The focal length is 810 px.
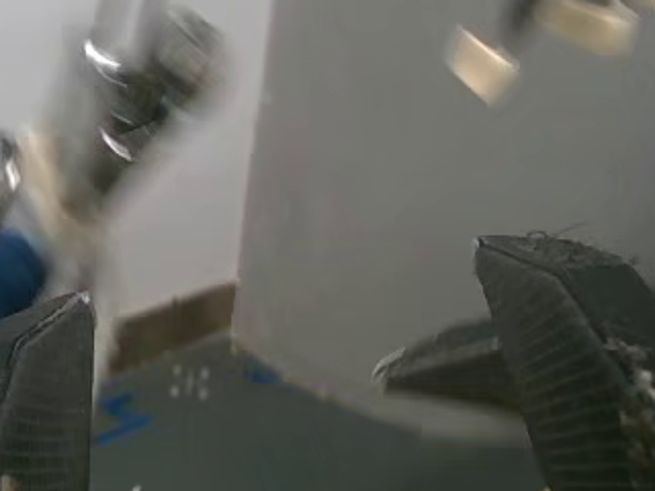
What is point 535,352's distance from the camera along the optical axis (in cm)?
9.4

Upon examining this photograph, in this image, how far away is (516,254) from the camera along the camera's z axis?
101 millimetres

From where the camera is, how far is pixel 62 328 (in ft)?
0.309

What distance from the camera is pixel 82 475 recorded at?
0.313ft

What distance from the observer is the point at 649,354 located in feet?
0.247

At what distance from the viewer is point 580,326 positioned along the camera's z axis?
80mm
